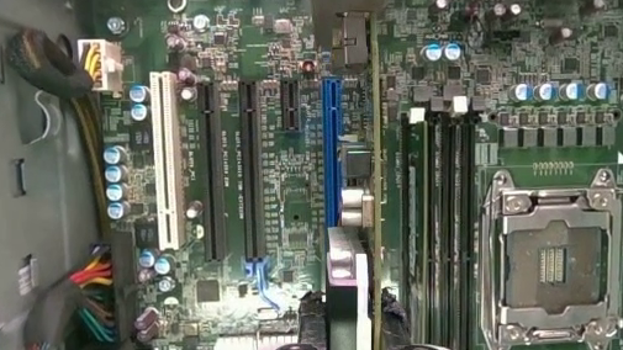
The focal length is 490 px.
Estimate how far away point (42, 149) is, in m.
0.20
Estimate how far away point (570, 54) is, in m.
0.25
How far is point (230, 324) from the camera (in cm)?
25.4
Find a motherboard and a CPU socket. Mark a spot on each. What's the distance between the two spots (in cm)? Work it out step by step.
Motherboard: pixel (544, 110), depth ≈ 25.0 cm
CPU socket: pixel (550, 240), depth ≈ 25.5 cm
Offset across the image ≈ 6.9 cm
Depth offset = 25.5 - 25.0 = 0.5 cm
Total distance = √(offset across the image² + depth offset²) = √(6.9² + 0.5²) = 6.9 cm
